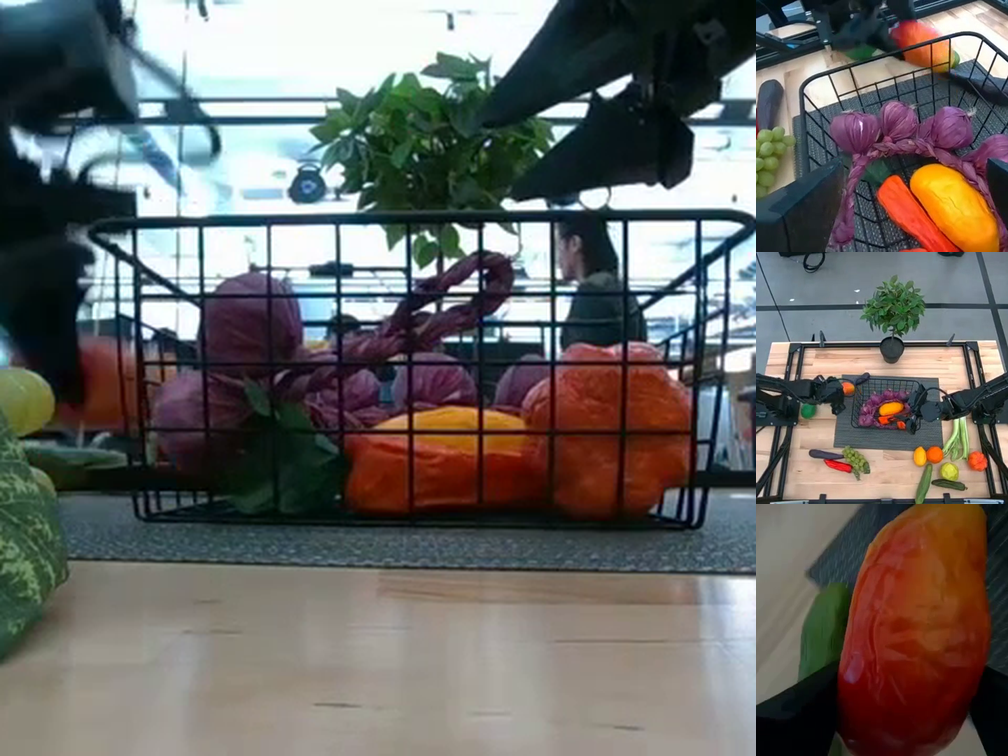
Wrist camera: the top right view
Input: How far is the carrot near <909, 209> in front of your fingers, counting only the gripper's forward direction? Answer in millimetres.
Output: The carrot near <909, 209> is 99mm ahead.
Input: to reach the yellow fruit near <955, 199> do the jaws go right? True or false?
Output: True.
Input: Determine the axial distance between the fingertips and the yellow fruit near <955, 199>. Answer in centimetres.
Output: Roughly 8cm.
